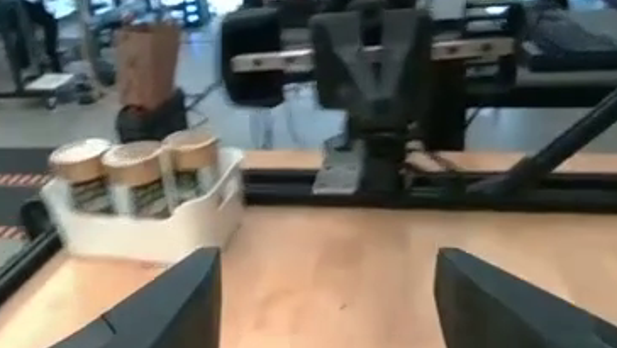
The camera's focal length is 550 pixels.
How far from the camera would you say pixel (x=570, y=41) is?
0.967m.
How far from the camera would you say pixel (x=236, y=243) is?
0.608m.
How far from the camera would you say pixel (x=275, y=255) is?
0.582m.
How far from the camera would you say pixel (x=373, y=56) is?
0.310m.
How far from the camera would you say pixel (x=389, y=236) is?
0.607m.
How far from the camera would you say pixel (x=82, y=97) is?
4.070m.
